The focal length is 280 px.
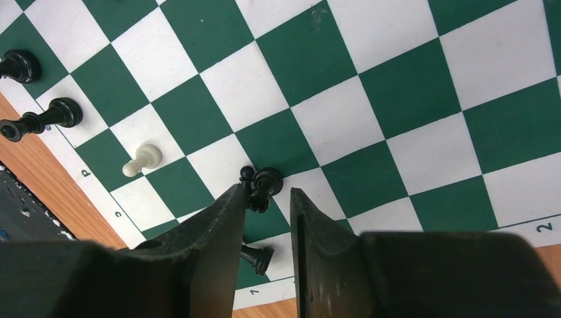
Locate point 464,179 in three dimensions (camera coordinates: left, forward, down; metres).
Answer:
(-0.098, 0.148, 0.011)

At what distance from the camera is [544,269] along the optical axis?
0.033m

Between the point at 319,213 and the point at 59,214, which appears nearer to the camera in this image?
the point at 319,213

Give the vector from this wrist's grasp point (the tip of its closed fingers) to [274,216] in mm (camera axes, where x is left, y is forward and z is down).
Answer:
(-4, 33, 20)

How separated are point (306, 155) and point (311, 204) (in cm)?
4.8

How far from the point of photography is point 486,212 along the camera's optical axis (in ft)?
0.503

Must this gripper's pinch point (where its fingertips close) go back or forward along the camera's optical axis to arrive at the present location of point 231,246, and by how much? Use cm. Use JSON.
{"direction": "back", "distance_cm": 4.3}

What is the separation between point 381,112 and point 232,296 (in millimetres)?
108

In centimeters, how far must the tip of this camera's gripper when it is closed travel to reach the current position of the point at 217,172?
4.2

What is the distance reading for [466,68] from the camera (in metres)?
0.126

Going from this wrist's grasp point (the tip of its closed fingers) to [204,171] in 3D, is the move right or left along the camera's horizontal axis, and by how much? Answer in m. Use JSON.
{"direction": "left", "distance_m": 0.040}

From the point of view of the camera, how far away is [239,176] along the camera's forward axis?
0.174 m

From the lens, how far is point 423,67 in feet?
0.425

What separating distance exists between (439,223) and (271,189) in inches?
3.88

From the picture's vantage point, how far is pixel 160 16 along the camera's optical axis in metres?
0.143

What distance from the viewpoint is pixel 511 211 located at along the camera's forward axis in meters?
0.150

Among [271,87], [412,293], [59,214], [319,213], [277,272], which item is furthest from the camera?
[59,214]

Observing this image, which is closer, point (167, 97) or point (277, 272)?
point (167, 97)

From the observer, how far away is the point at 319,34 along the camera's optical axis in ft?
0.434

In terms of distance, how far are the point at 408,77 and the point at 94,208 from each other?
0.756 ft

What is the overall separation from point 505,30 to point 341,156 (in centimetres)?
8.8

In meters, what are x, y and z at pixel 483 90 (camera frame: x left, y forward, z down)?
(-0.094, 0.129, -0.031)

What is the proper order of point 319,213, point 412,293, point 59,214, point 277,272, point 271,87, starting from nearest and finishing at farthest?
point 412,293 → point 319,213 → point 271,87 → point 277,272 → point 59,214

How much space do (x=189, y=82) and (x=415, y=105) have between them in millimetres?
117

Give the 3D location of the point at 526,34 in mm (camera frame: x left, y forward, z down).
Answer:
(-103, 117, -51)

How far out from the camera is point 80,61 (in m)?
0.162

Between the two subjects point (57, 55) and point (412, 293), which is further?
point (57, 55)
